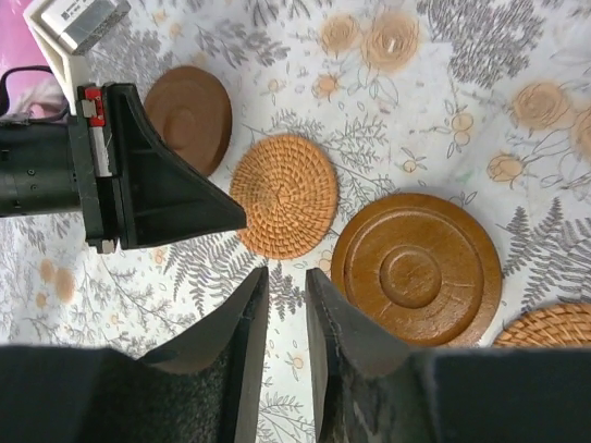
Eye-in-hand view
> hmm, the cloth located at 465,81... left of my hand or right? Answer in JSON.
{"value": "right"}
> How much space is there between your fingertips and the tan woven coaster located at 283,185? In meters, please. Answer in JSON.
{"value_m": 0.186}
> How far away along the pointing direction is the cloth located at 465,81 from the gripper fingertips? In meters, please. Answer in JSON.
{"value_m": 0.159}
